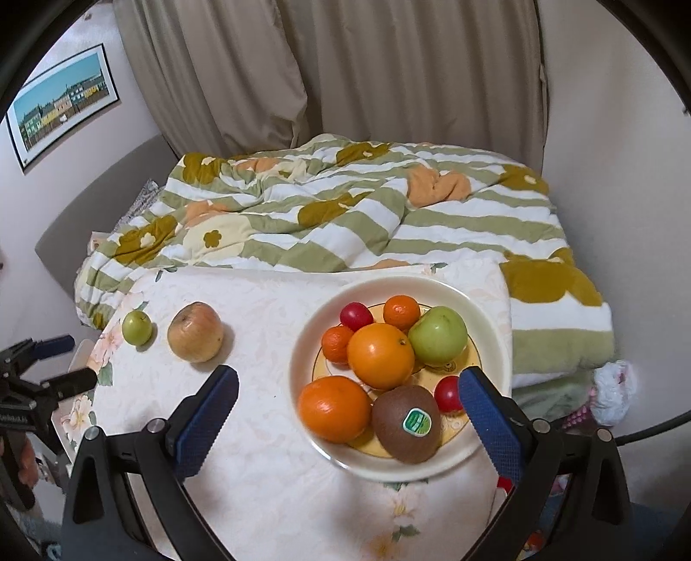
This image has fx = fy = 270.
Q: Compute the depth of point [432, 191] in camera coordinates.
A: 0.715 metres
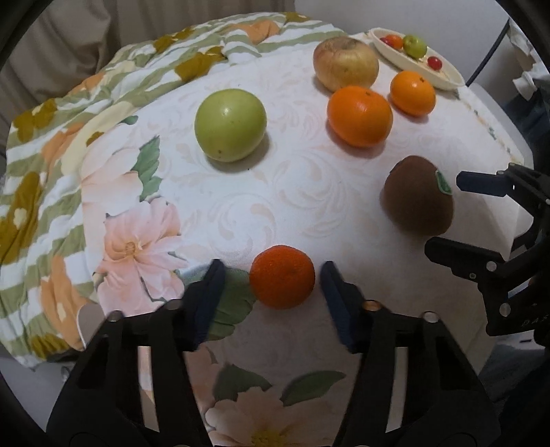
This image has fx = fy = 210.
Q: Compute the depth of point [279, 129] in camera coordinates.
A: 0.176 metres
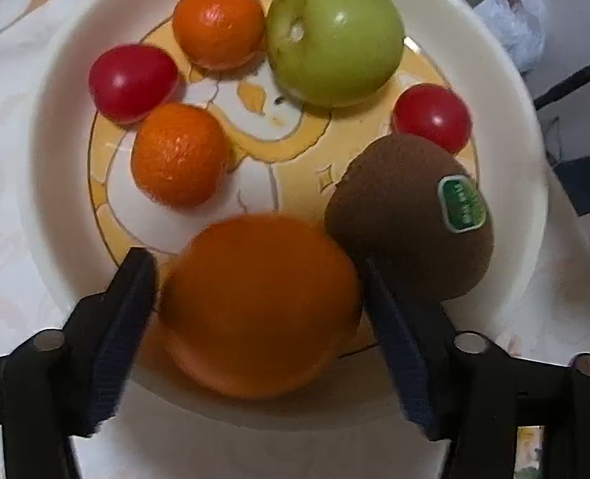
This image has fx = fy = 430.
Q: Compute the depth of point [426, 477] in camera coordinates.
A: 0.159 metres
